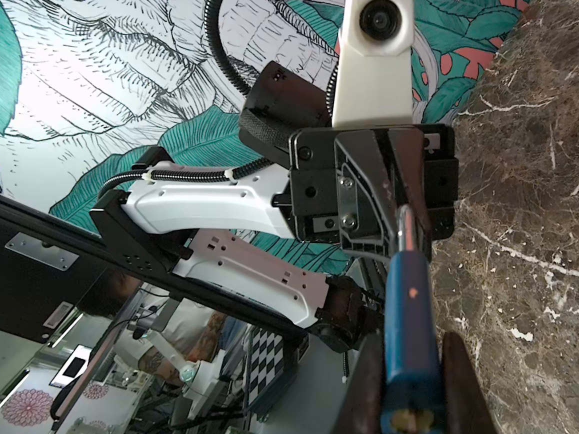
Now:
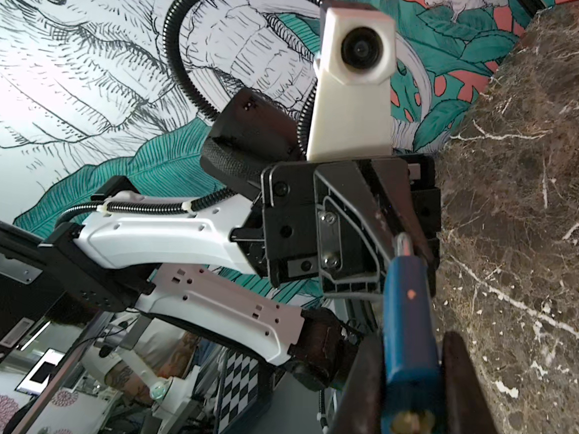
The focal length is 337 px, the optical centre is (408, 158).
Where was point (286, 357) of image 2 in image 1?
[314, 319]
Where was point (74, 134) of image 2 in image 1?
[100, 125]
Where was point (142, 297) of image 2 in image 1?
[181, 261]
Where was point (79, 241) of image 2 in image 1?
[127, 207]
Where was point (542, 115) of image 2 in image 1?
[548, 83]
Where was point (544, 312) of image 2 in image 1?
[555, 262]
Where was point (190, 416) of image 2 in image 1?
[218, 398]
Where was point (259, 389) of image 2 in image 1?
[285, 362]
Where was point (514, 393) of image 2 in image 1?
[529, 337]
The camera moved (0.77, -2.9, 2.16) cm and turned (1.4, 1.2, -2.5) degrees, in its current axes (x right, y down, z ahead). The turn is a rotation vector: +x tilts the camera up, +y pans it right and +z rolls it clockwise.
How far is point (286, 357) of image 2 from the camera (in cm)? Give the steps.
Same point in image 1: (314, 319)
Lens distortion: small, but non-square pixels can throw off triangulation
Estimated depth ≈ 44.7 cm
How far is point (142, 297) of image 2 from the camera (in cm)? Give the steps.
Same point in image 1: (181, 261)
Lens distortion: small, but non-square pixels can throw off triangulation
Estimated depth ≈ 38.4 cm
